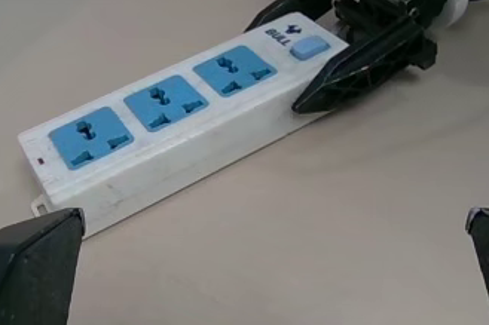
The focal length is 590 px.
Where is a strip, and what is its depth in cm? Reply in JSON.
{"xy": [167, 123], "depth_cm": 29.6}
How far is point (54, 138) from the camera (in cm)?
29.7
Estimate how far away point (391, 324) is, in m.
0.242
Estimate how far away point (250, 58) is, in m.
0.321
